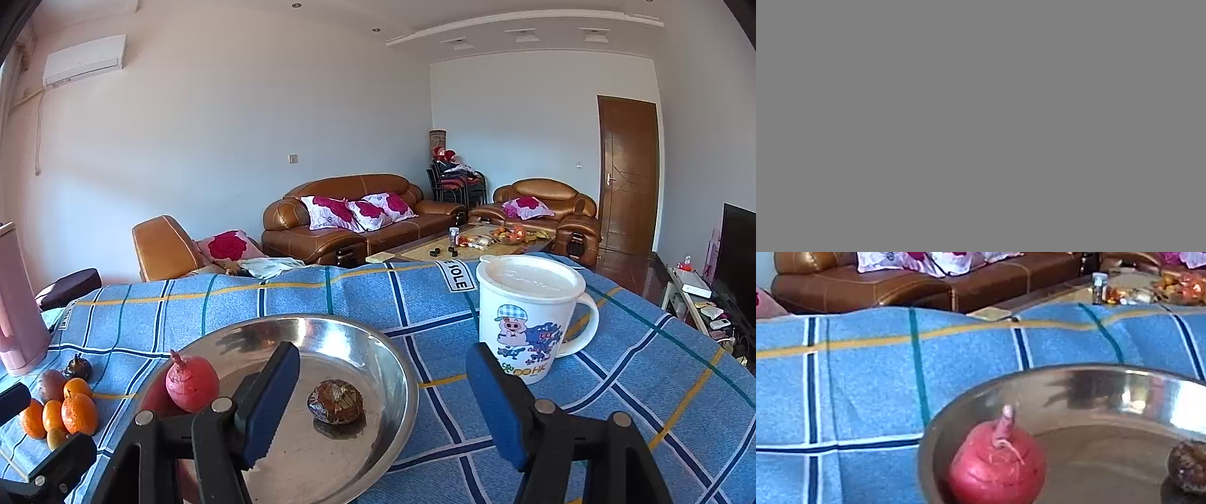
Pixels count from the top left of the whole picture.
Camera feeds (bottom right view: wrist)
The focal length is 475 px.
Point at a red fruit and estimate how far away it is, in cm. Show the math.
Location: (996, 475)
Edges: (956, 500), (1037, 443)
Size in pixels = √((1037 - 956)² + (500 - 443)²) = 99 px
True size ≈ 5.0 cm
Depth = focal length · true size / size in pixels = 475 · 5.0 / 99 = 24.0 cm
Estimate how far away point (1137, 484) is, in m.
0.265
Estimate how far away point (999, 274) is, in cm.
258.8
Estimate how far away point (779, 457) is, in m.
0.303
